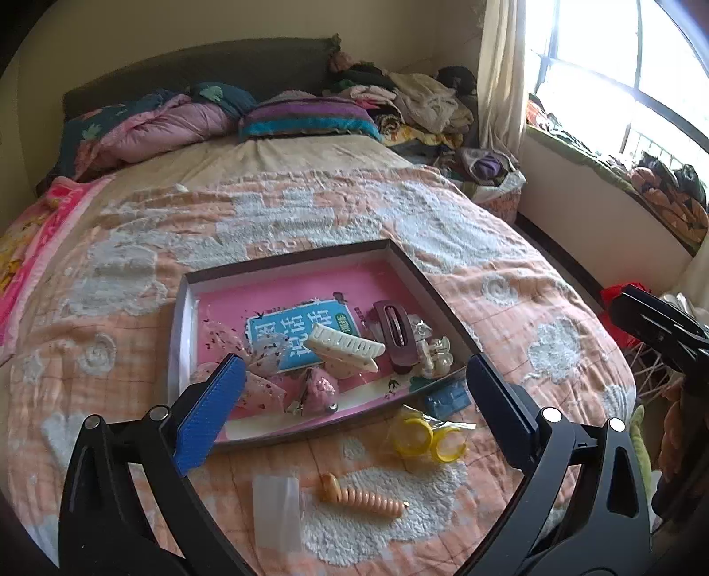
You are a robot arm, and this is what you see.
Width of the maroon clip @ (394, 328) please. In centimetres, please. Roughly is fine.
3cm
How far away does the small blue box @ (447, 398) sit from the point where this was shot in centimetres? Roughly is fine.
23cm
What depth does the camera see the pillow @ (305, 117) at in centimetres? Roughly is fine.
98cm
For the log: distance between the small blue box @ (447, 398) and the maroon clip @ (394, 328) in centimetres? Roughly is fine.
9cm
